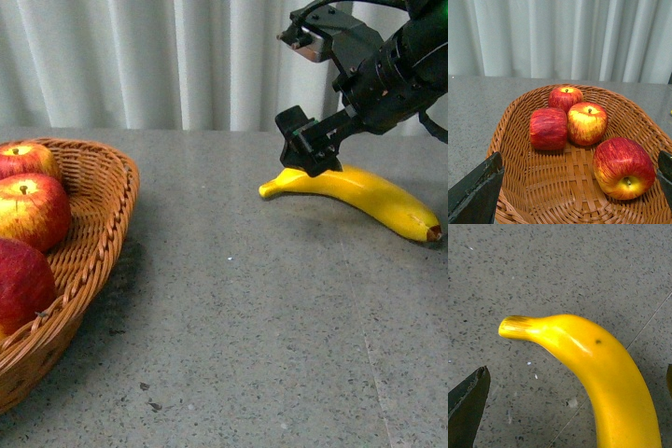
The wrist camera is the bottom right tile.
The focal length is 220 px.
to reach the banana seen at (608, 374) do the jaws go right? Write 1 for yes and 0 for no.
1
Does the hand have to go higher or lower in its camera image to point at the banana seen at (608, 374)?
down
